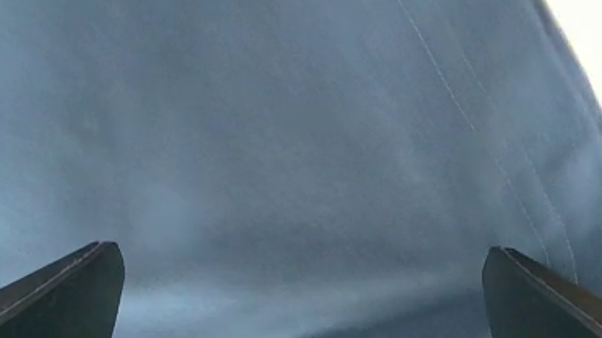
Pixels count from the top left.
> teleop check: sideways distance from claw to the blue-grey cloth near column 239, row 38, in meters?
left 0.013
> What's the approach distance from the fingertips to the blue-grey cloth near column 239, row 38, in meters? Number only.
0.032
